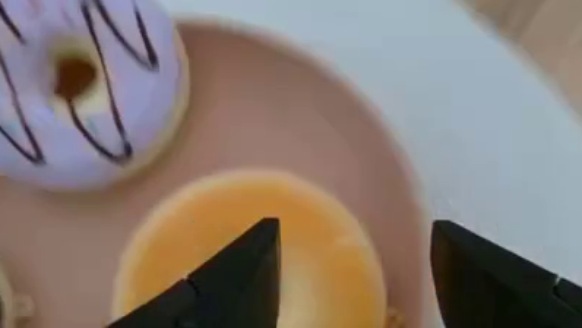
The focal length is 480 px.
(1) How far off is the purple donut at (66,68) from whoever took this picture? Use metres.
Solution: Roughly 0.179 m from the viewpoint.
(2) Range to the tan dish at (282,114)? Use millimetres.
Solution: I'd estimate 193 mm.
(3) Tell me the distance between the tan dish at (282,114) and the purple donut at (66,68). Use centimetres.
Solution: Around 8.3 cm, point to point.
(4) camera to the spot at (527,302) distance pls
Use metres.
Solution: It's roughly 0.065 m from the lens.
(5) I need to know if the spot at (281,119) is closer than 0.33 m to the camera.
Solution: yes
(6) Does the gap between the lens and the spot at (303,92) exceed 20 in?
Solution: no
